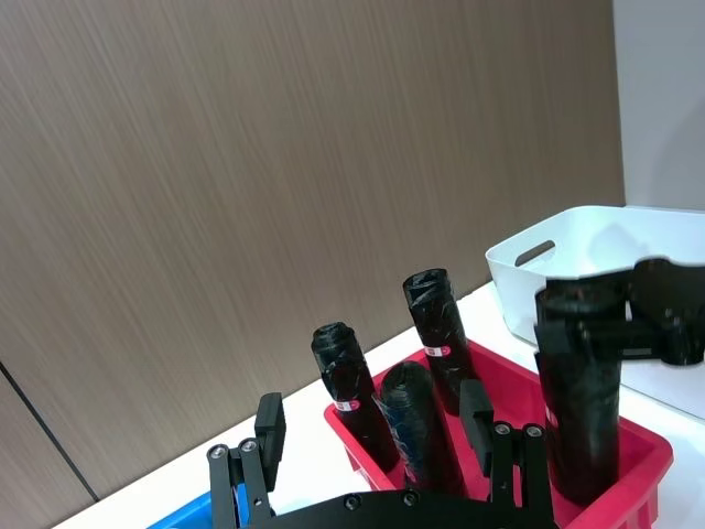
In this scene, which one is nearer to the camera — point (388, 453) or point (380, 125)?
point (388, 453)

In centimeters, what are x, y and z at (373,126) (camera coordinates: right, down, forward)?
(2.7, -18.0, 58.9)

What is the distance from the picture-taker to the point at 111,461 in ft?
1.69

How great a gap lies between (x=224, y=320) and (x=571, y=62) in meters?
0.70

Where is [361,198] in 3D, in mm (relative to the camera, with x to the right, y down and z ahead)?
(11, -83, 603)

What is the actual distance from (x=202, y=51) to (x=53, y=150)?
0.613 ft

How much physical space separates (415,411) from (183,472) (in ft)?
1.26

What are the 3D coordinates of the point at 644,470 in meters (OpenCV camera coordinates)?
(0.192, 0.139, 0.283)

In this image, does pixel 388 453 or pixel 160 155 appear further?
pixel 160 155

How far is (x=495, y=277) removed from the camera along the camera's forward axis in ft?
1.81

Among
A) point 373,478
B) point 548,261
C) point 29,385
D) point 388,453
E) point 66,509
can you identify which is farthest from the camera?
point 548,261

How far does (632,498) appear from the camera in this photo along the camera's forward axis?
27.0cm

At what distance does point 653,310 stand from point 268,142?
0.43 metres

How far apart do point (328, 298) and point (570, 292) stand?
0.38 meters

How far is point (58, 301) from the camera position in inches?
18.18

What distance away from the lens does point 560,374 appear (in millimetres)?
277

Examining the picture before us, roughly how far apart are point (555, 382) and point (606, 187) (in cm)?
69.3

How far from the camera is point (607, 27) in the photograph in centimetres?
75.4

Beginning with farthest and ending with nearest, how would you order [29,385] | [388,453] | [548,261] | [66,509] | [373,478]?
1. [548,261]
2. [66,509]
3. [29,385]
4. [388,453]
5. [373,478]

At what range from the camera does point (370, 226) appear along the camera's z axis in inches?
24.30

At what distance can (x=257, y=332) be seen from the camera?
1.869ft

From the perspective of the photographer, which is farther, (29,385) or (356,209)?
(356,209)

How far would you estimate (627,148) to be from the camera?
0.82m
